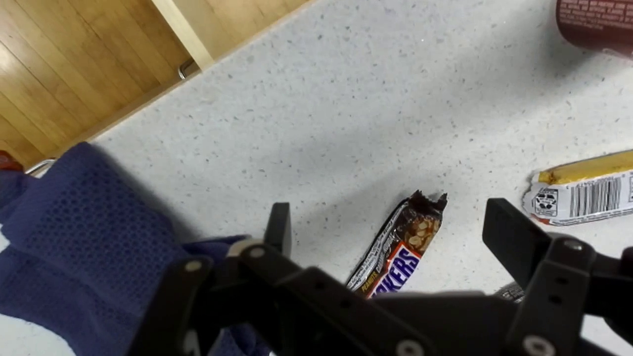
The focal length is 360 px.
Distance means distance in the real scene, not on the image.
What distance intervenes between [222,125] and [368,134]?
95 mm

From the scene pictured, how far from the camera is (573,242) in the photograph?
0.389ft

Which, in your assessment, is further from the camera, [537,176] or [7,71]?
[7,71]

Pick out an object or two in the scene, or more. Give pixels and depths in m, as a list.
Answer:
- crumpled blue cloth (99, 222): 0.222 m

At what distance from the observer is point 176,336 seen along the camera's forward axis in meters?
0.083

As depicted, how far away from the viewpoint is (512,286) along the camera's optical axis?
12.32 inches

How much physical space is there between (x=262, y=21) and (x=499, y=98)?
226 millimetres

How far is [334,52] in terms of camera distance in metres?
0.213

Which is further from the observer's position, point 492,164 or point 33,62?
point 33,62

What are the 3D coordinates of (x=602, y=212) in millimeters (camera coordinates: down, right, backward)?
(24, 201, -259)

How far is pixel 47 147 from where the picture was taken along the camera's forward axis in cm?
120.7

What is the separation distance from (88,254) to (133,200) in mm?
42

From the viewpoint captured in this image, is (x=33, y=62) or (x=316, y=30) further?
(x=33, y=62)

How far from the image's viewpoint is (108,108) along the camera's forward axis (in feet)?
3.768

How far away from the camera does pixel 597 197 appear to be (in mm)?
254

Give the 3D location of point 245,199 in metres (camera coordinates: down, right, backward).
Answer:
(0.015, -0.053, -0.257)

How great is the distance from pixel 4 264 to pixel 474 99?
0.348 m

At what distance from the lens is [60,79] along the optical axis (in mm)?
1101
